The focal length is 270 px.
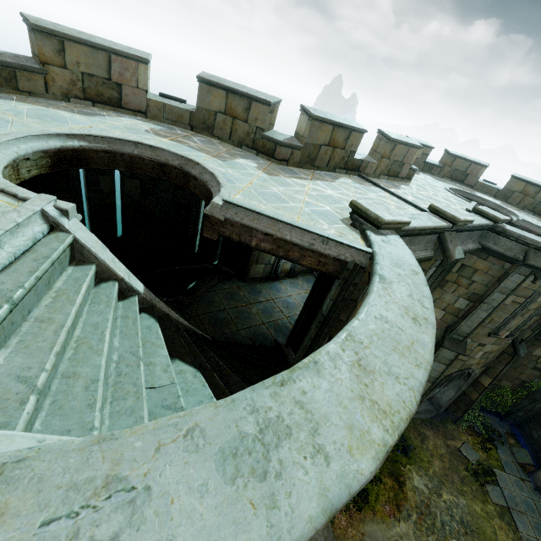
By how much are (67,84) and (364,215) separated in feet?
25.9

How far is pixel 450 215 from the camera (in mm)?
7176

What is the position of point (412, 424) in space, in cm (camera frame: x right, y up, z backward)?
(761, -824, -1445)

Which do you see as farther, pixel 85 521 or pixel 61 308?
pixel 61 308

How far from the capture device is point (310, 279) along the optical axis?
11758 mm

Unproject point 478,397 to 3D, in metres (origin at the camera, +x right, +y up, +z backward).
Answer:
(10.71, -6.54, -13.91)

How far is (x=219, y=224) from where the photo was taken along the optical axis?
4.56 m

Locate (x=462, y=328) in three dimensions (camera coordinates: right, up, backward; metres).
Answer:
(7.95, -2.39, -11.18)

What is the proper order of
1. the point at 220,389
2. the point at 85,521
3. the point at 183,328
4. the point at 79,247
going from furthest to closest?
the point at 183,328
the point at 220,389
the point at 79,247
the point at 85,521

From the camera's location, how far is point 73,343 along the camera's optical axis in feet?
8.72

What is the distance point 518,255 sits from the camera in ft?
30.6

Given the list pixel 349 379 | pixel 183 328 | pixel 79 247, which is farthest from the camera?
pixel 183 328

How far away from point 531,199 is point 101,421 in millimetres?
20782

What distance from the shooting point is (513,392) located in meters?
15.4

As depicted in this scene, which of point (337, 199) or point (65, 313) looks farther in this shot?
point (337, 199)

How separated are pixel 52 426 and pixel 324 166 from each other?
8723mm

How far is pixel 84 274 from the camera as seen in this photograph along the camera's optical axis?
122 inches

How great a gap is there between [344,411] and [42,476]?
1.72 m

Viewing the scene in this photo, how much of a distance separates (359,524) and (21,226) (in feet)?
44.6

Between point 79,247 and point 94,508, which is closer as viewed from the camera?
point 94,508

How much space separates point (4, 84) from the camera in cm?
600

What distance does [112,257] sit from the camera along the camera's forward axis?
11.6 ft

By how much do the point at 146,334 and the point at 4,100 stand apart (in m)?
6.29
